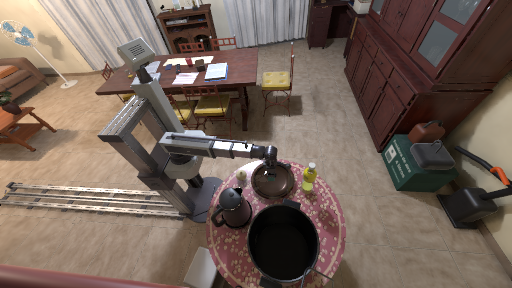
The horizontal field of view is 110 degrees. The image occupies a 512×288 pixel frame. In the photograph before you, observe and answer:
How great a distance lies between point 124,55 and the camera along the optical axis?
2.578 feet

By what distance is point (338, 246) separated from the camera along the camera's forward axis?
0.93 m

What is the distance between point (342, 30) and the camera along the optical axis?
397.4 centimetres

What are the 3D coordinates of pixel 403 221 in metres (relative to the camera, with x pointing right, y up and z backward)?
(1.295, -0.680, -1.609)

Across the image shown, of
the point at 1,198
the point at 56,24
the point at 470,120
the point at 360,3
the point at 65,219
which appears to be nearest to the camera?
the point at 470,120

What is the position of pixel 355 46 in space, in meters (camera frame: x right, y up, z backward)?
(1.508, 1.478, -2.779)

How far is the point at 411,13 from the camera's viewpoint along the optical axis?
171.1 cm

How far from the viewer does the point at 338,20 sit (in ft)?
12.61

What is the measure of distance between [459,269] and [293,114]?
2111mm

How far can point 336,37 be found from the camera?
4088mm

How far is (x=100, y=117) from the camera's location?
119.73 inches

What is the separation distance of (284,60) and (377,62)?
197.0cm

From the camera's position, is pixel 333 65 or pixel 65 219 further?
pixel 333 65

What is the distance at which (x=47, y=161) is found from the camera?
248.9cm

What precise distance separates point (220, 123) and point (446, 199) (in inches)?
100.78

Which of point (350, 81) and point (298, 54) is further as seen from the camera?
point (298, 54)

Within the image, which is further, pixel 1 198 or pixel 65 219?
pixel 1 198

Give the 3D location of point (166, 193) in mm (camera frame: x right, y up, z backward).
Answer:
(-632, -349, -1294)

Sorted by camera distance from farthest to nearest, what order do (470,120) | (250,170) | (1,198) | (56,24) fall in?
(56,24) > (1,198) > (470,120) > (250,170)

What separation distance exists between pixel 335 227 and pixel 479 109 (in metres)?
1.71

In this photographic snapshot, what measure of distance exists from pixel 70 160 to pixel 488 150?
446.2 centimetres

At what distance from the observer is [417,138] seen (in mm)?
1652

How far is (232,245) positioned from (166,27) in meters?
3.87
